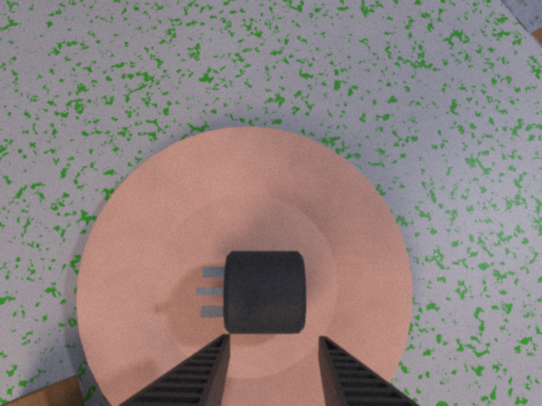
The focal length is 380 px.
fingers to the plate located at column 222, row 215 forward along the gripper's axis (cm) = 7.6
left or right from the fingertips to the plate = left
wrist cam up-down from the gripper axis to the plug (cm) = up 1.8
